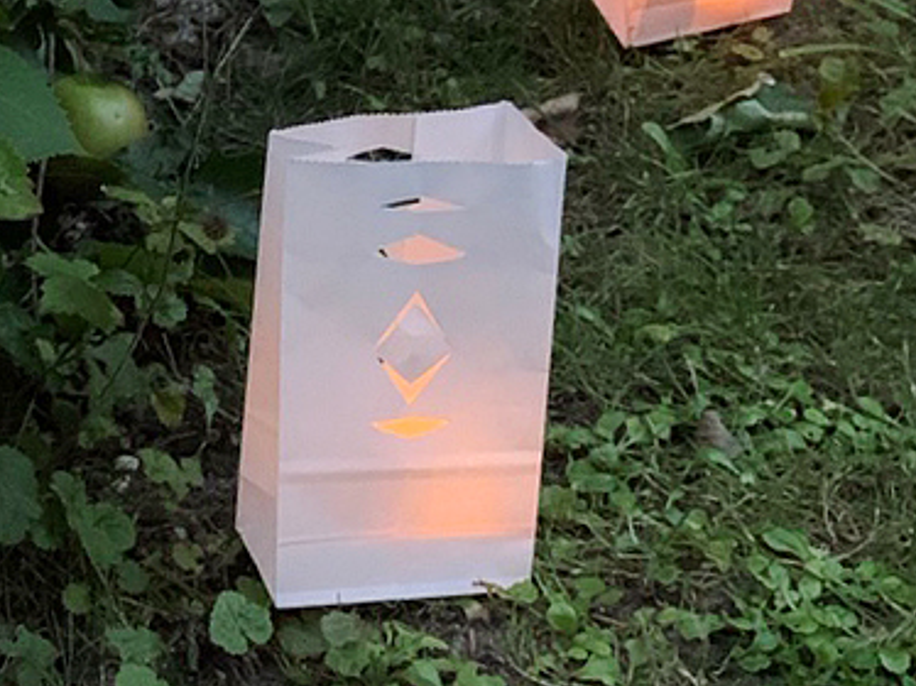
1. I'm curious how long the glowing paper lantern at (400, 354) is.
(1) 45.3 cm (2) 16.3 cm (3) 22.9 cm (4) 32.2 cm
(3)
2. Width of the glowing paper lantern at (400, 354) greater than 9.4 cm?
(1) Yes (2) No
(1)
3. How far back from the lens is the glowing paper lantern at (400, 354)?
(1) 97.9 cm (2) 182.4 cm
(2)
